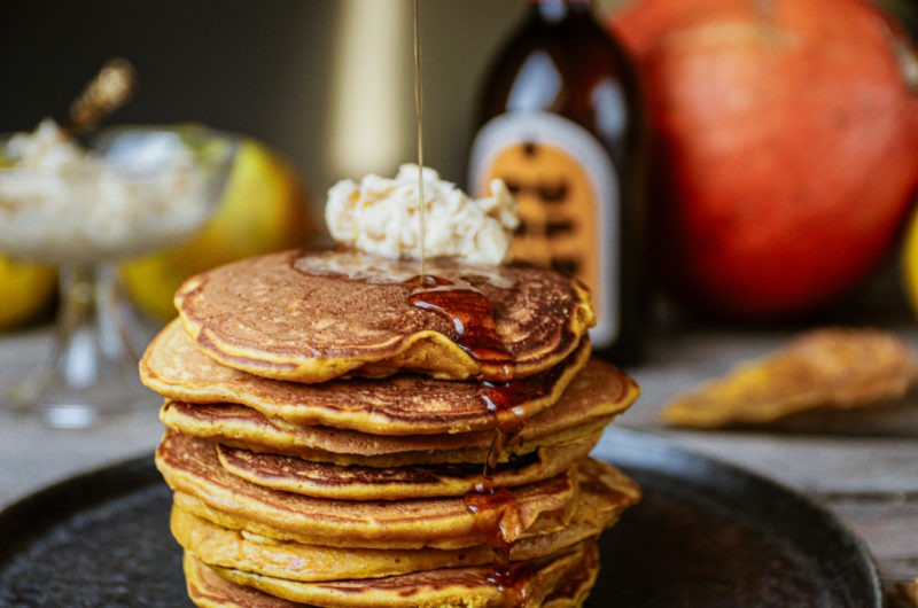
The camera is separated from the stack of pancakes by 31.2 centimeters.
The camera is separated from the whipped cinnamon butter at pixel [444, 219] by 36.2 centimeters.
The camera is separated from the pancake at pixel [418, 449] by 32.0 centimeters.
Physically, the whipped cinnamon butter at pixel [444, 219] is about 4.6 centimeters in length.
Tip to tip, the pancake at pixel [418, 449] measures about 10.1 centimeters.
